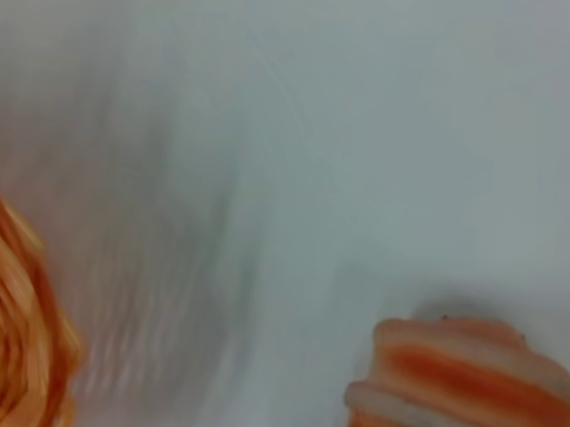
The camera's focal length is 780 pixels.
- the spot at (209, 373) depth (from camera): 22.2 centimetres
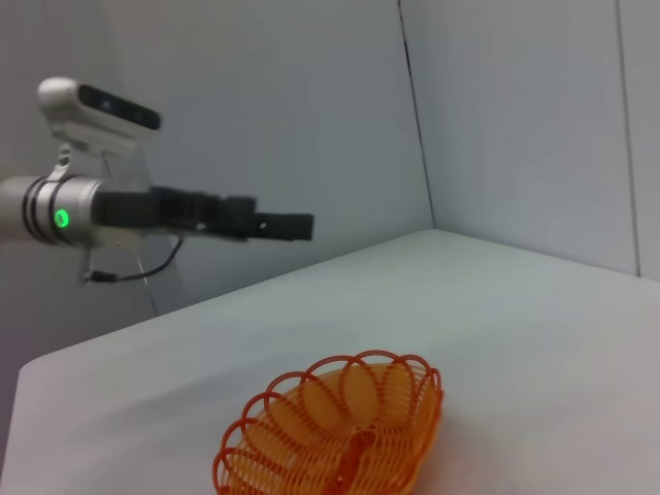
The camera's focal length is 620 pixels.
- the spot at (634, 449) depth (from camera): 37.7 centimetres
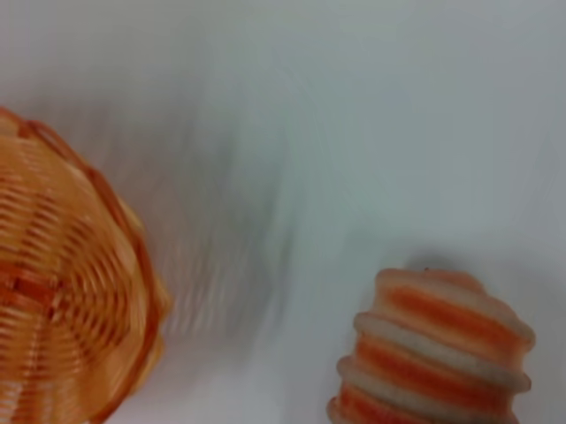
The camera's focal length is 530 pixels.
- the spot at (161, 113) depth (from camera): 23.6 centimetres
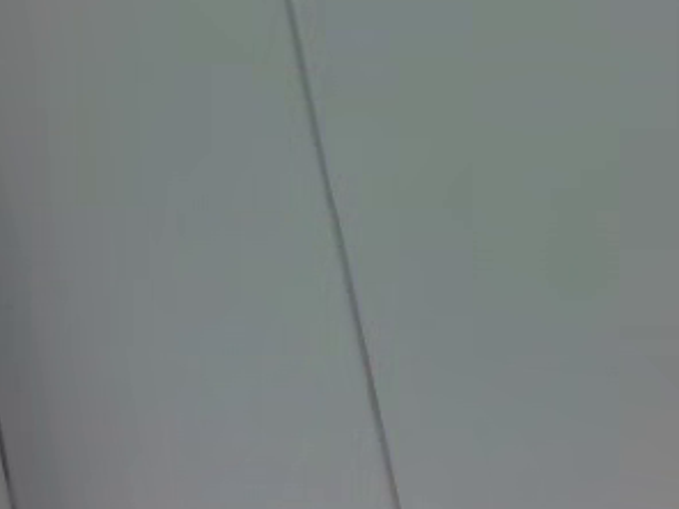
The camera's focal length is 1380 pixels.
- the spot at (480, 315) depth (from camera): 57.1 centimetres
